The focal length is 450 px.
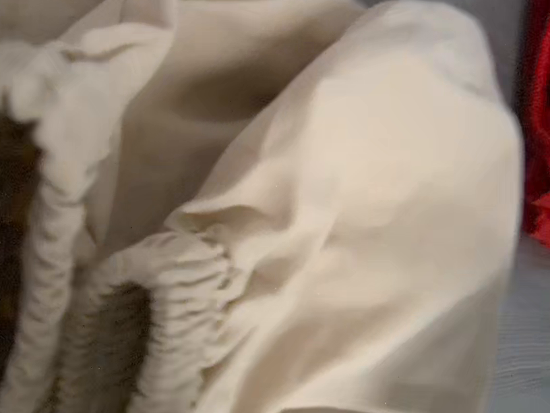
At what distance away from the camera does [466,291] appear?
19.6cm

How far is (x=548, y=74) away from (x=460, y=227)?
26.5cm

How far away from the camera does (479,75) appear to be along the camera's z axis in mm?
175

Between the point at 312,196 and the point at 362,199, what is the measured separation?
3.2 centimetres

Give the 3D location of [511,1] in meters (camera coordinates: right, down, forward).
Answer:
(0.174, -0.140, 0.395)

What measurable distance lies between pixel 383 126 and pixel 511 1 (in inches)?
12.36

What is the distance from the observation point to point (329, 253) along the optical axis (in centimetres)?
15.0

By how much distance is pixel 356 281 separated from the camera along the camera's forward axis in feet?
0.524

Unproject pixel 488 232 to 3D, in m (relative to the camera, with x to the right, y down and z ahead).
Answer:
(0.085, 0.012, 0.200)

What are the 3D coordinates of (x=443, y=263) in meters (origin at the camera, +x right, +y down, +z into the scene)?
(0.064, 0.022, 0.185)

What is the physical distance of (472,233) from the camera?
0.194 meters

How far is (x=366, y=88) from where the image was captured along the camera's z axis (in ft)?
0.431

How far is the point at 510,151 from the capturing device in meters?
0.198

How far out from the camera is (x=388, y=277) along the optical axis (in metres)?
0.168

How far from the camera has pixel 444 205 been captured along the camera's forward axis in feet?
0.593
